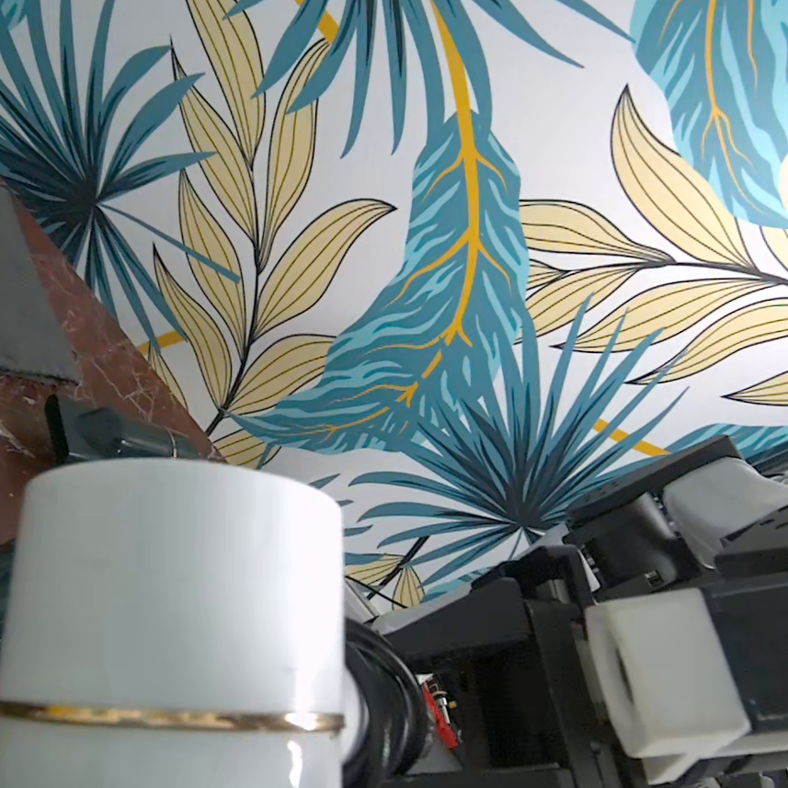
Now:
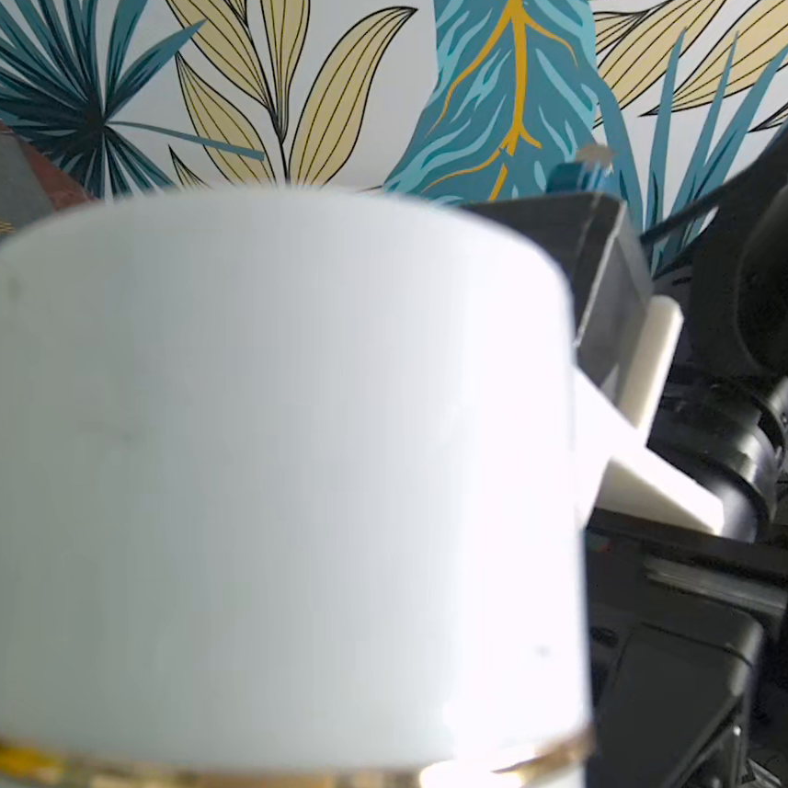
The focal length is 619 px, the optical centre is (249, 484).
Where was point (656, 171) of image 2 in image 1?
[554, 391]
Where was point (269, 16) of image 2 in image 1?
[273, 170]
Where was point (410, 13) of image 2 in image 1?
[390, 209]
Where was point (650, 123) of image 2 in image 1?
[556, 354]
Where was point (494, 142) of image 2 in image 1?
[435, 330]
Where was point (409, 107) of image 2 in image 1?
[373, 281]
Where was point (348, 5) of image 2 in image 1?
[341, 186]
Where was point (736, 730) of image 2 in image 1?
moved
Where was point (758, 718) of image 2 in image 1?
moved
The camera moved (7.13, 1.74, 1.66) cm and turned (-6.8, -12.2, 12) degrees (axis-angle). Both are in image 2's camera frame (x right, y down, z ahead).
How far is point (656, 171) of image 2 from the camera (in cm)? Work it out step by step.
In image 1: (554, 391)
Lens distortion: small, but non-square pixels can throw off triangulation
Depth by eye ~ 64.4 cm
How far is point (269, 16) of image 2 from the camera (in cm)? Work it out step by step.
In image 1: (273, 170)
Lens distortion: small, but non-square pixels can throw off triangulation
Depth by eye ~ 63.4 cm
